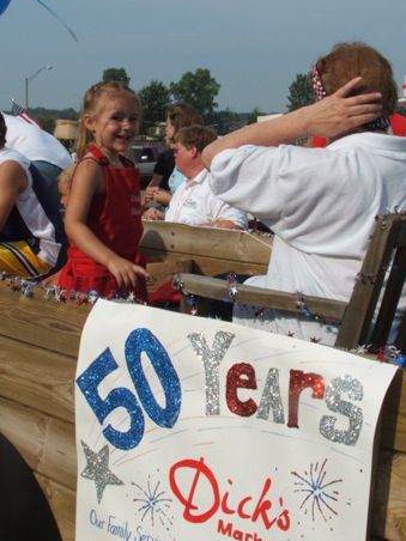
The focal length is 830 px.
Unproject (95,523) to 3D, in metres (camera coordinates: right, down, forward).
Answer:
(-0.25, 0.59, 1.95)

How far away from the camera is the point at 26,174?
3712 mm

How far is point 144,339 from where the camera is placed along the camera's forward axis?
1.82 meters

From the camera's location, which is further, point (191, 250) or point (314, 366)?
point (191, 250)

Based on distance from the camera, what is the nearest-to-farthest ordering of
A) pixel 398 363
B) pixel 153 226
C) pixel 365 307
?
pixel 398 363
pixel 365 307
pixel 153 226

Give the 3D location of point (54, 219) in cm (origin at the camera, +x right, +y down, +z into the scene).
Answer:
(-69, -24, 385)

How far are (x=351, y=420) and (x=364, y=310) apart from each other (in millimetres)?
352

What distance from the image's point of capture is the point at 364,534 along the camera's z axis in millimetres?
1458

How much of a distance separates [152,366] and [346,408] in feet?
1.58

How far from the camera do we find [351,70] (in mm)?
2265

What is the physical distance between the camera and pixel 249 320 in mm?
2364

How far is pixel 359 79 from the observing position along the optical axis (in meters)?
2.22

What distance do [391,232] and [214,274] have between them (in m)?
2.61

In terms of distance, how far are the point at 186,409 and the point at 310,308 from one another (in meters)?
0.48

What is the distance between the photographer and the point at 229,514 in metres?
1.66

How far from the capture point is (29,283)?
2.22m

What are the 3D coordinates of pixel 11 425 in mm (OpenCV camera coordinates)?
(-521, 421, 2270)

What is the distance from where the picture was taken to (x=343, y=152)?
213cm

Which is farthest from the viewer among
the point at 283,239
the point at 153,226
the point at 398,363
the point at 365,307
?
the point at 153,226

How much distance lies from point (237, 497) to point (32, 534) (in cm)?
70

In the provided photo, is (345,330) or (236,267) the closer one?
(345,330)

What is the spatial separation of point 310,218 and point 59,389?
769 mm
